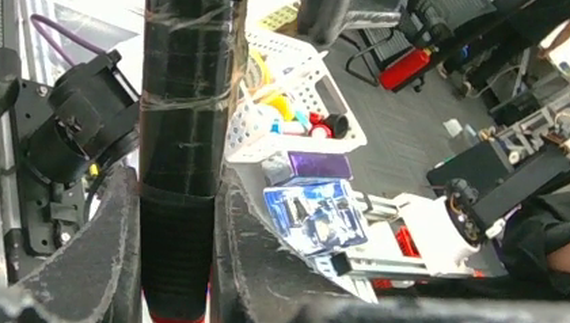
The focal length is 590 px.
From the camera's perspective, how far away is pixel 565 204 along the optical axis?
116.1 cm

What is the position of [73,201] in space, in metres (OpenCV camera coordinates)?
(-0.208, 0.040, 0.560)

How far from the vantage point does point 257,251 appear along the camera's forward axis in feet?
0.298

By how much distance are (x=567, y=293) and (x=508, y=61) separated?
164.65 inches

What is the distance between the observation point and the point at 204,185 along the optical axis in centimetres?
11.6

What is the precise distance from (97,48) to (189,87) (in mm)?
641

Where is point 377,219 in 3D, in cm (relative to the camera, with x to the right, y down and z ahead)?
(15.2, 9.5, 105.2)

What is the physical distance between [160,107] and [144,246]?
0.030m

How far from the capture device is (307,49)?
103.6 centimetres

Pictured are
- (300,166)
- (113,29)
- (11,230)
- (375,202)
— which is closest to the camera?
(11,230)

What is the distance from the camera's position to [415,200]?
112.4 centimetres

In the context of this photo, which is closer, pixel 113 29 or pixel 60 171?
pixel 60 171

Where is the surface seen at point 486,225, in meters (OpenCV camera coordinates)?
(0.342, 0.108, 1.102)

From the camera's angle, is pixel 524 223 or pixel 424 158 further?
pixel 424 158

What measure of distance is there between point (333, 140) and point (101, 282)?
0.858 metres

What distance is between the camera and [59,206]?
1.776 feet

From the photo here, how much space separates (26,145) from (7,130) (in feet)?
0.097

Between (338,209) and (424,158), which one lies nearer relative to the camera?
(338,209)

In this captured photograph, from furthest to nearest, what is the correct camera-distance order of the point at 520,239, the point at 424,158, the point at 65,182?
the point at 424,158 > the point at 520,239 > the point at 65,182

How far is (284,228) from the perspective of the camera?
0.830 meters

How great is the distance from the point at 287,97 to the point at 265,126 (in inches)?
6.81

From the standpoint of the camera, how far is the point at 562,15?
446.0 cm

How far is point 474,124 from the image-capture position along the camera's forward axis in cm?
523.3
